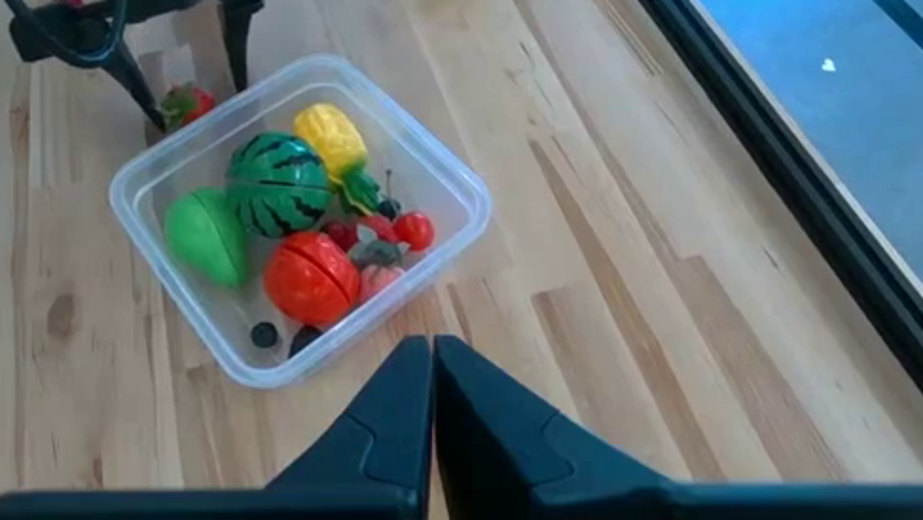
After mirroring the image left-to-right, which would appear higher, the striped green melon or the red tomato seen at (x=313, y=281)?
Answer: the striped green melon
Which side of centre, left or right, is the only one the striped green melon is present in?
Answer: left
If the striped green melon were knocked straight sideways toward the closer of the photo's left and right edges, which edge would it head for, right or left?
Answer: left
